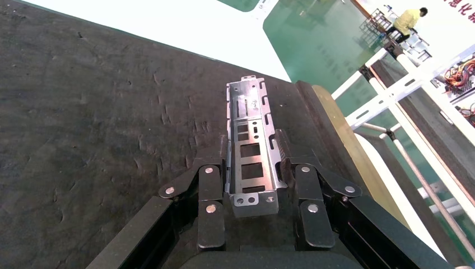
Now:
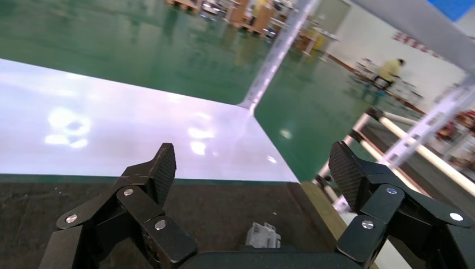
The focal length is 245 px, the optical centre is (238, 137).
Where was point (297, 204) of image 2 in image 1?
[306, 104]
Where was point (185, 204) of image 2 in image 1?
[180, 69]
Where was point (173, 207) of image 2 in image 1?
[165, 68]
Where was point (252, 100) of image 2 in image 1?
[263, 9]
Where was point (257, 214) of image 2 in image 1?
hidden
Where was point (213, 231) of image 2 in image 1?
[211, 102]
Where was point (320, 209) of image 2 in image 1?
[329, 113]
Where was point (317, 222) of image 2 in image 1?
[325, 124]
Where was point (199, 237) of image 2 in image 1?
[194, 104]
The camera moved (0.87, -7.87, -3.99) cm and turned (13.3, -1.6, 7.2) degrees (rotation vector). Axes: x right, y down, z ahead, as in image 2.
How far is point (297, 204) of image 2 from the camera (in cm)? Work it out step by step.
Match in image 1: (306, 104)
Lens distortion: small
With the camera's turn undone = (306, 104) rotated by (-13.3, 1.6, -7.2) degrees = (312, 152)
Shift in y = 152 − 204 = -52 px
Pixels from centre = 152 − 137 = 15 px
Depth = (focal length × move down − pixels from centre × move ahead) / shift = (245 × (-7.87) − 15 × (-3.99)) / (-52) = (-1928.15 − (-59.85)) / (-52) = -1868.3 / (-52) = 35.9 cm
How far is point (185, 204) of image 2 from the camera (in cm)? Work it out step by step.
Match in image 1: (180, 69)
Lens distortion: small
With the camera's turn undone = (180, 69) rotated by (-13.3, 1.6, -7.2) degrees = (185, 135)
Shift in y = 135 − 204 = -69 px
Pixels from centre = 135 − 137 = -2 px
Depth = (focal length × move down − pixels from centre × move ahead) / shift = (245 × (-7.87) − (-2) × (-3.99)) / (-69) = (-1928.15 − 7.98) / (-69) = -1936.13 / (-69) = 28.1 cm
